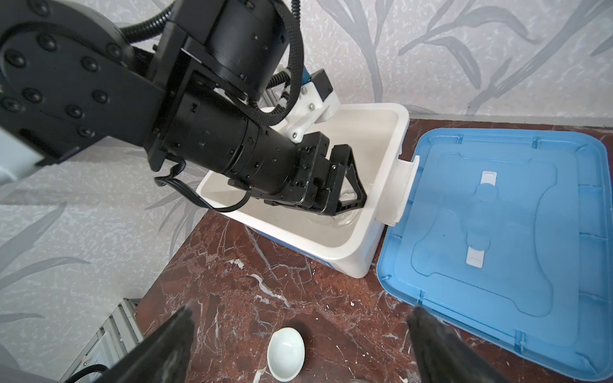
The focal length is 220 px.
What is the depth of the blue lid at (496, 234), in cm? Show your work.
Real span: about 33.5 cm
Edges: (494, 343), (498, 129)
Apparent span = sqrt((498 - 494)^2 + (343 - 129)^2) = 214 px
Depth = focal length * real span / apparent span = 220 * 33.5 / 214 = 34.4 cm
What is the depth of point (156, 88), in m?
0.123
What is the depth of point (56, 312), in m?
0.495
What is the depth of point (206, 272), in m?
0.521
